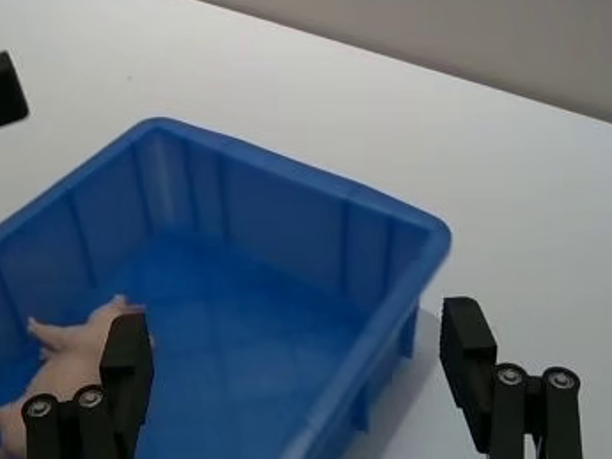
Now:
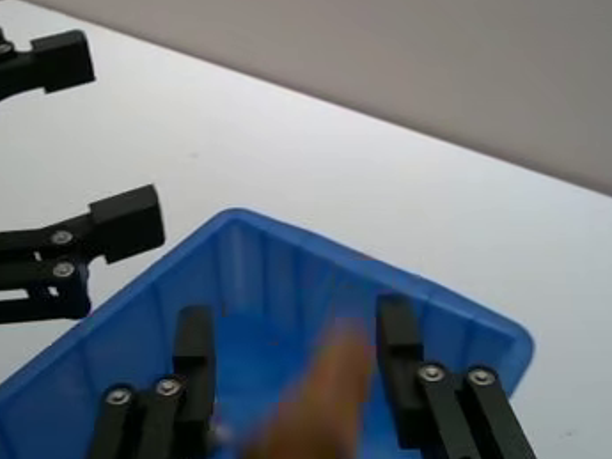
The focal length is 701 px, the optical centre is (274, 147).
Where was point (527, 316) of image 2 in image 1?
[460, 220]
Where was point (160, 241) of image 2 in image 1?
[22, 114]
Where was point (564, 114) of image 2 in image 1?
[504, 21]
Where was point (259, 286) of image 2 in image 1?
[187, 197]
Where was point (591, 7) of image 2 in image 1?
out of view
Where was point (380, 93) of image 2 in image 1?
[321, 9]
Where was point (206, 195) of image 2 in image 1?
[141, 115]
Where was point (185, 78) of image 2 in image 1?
[124, 2]
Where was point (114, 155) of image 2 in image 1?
[48, 79]
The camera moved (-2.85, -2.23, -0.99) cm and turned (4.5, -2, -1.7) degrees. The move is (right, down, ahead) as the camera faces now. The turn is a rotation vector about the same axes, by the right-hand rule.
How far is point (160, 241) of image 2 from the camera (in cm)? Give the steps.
In image 1: (22, 114)
Lens distortion: small
With the camera's turn undone = (22, 114) rotated by (-4.5, 2, 1.7) degrees = (50, 162)
Parallax in x = 50 - 160 = -110 px
Pixels from centre = 50 - 274 = -224 px
Depth = (focal length · move right - pixels from centre · move ahead) / parallax = (701 · (-2.85) - (-224) · (-0.99)) / (-110) = (-1997.85 - 221.76) / (-110) = -2219.61 / (-110) = 20.2 cm
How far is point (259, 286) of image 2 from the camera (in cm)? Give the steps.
In image 1: (187, 197)
Lens distortion: small
With the camera's turn undone = (187, 197) rotated by (-4.5, 2, 1.7) degrees = (209, 250)
Parallax in x = 209 - 259 = -50 px
Pixels from centre = 209 - 274 = -65 px
Depth = (focal length · move right - pixels from centre · move ahead) / parallax = (701 · (-2.85) - (-65) · (-0.99)) / (-50) = (-1997.85 - 64.35) / (-50) = -2062.2 / (-50) = 41.2 cm
